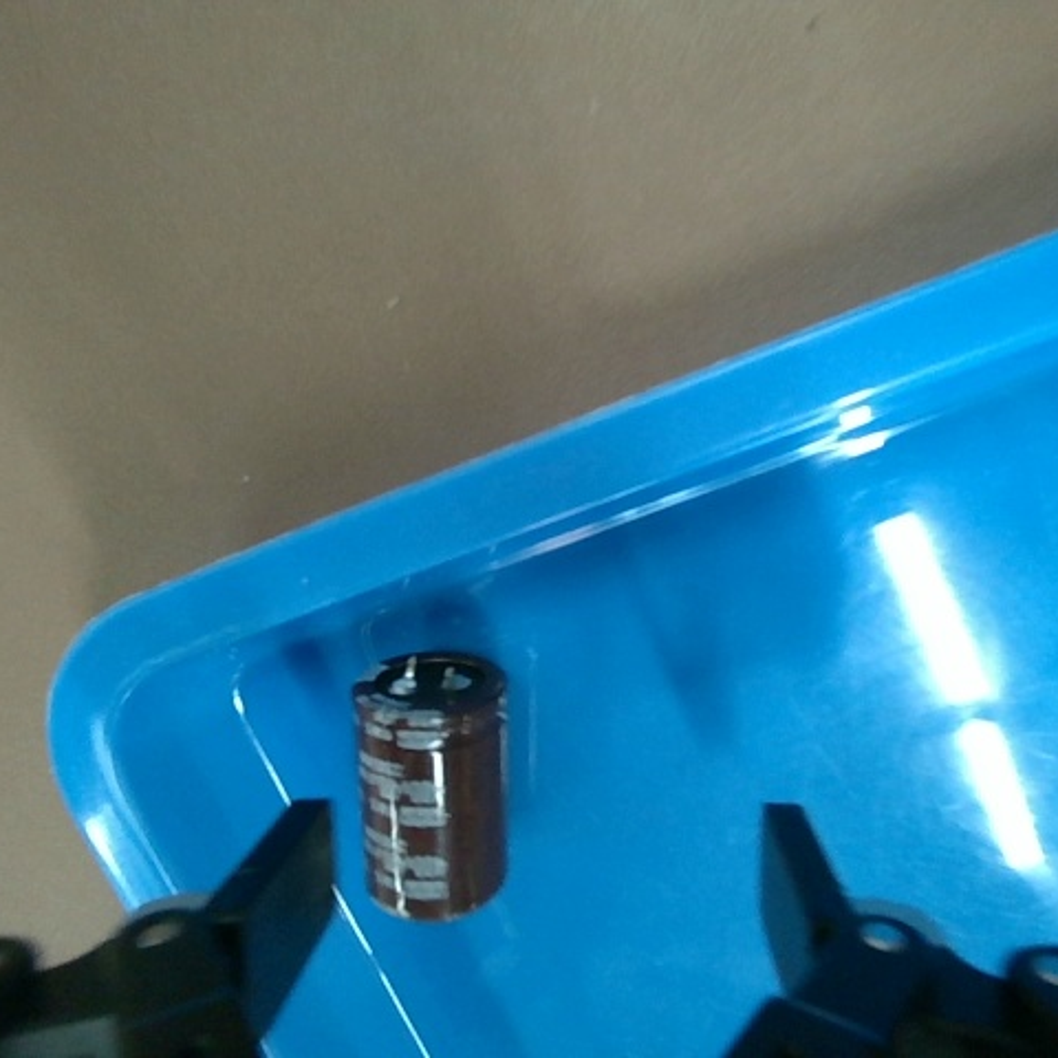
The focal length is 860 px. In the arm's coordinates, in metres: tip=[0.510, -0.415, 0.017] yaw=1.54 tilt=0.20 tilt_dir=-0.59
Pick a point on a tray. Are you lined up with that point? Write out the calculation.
Tray: pixel (946, 441)
Going straight down, the gripper lands at: (562, 802)
Gap right in the image ≈ 0.073 m
Gap up in the image ≈ 0.078 m
Image right, in the arm's axes = (cos(yaw), sin(yaw)) = (cos(1.54), sin(1.54)) = (0.031, 1.000)
Image up, in the arm's axes = (-sin(yaw), cos(yaw)) = (-1.000, 0.031)
Move = gap right × image right + gap up × image up = 0.073 × (0.031, 1.000) + 0.078 × (-1.000, 0.031) = (-0.076, 0.075) m
Target = tip + move = (0.510, -0.415) + (-0.076, 0.075) = (0.434, -0.340) m
Length of the move = √((-0.076)² + 0.075²) = 0.107 m
Lined up (within 0.02 m)? 0.107 ≥ 0.02, so no
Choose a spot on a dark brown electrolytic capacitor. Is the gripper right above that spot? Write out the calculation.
Dark brown electrolytic capacitor: pixel (428, 787)
Going straight down, the gripper lands at: (562, 802)
Gap right in the image ≈ -0.018 m
Gap up in the image ≈ 0.023 m
Image right, in the arm's axes = (cos(yaw), sin(yaw)) = (cos(1.54), sin(1.54)) = (0.031, 1.000)
Image up, in the arm's axes = (-sin(yaw), cos(yaw)) = (-1.000, 0.031)
Move = gap right × image right + gap up × image up = -0.018 × (0.031, 1.000) + 0.023 × (-1.000, 0.031) = (-0.024, -0.017) m
Target = tip + move = (0.510, -0.415) + (-0.024, -0.017) = (0.486, -0.432) m
Length of the move = √((-0.024)² + (-0.017)²) = 0.029 m
Lined up (within 0.02 m)? 0.029 ≥ 0.02, so no
